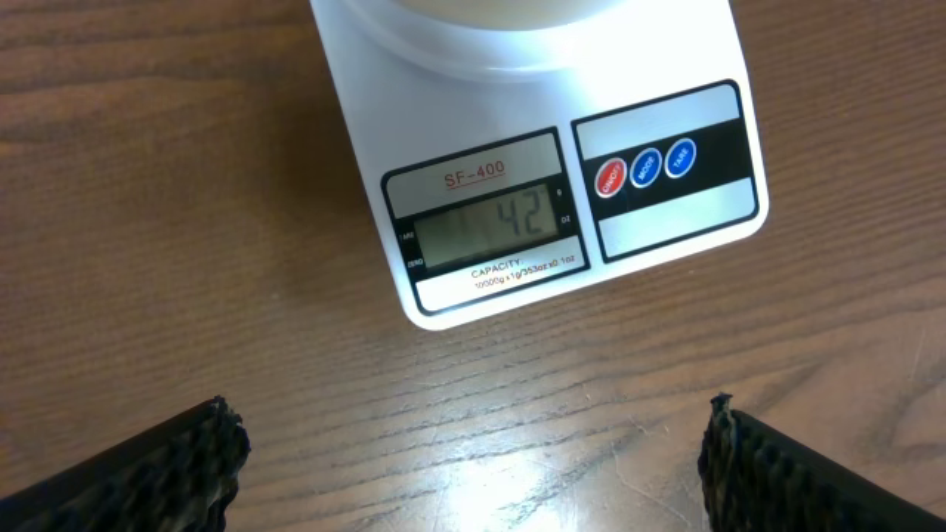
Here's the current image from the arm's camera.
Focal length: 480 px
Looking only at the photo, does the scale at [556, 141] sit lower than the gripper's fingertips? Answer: no
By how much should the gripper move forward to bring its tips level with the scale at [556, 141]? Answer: 10.8 centimetres
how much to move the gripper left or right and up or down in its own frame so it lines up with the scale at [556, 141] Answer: 3.0 centimetres to the right and 3.6 centimetres up
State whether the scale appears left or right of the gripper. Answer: right
